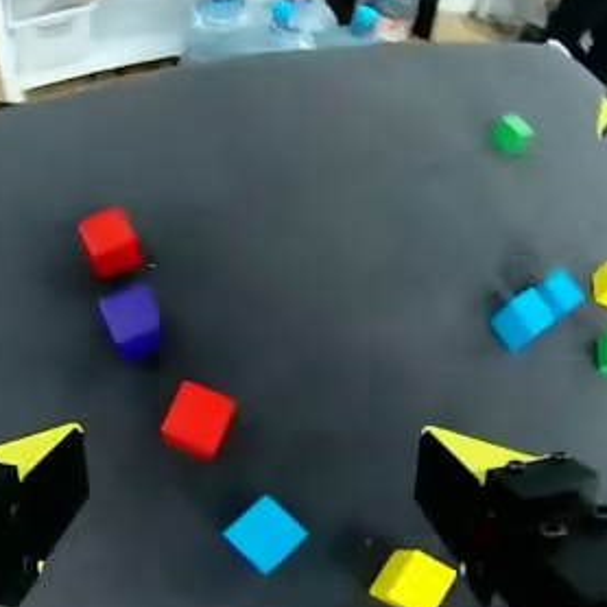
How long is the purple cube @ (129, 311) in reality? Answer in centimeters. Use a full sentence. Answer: Based on the photo, the length of the purple cube @ (129, 311) is estimated at 4.4 centimeters.
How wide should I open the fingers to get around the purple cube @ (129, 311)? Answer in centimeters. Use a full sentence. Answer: To grasp the purple cube @ (129, 311), the gripper must open about 3.0 centimeters.
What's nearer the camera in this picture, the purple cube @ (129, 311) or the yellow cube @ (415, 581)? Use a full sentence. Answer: Of the purple cube @ (129, 311) and the yellow cube @ (415, 581), the shallower in depth is the yellow cube.
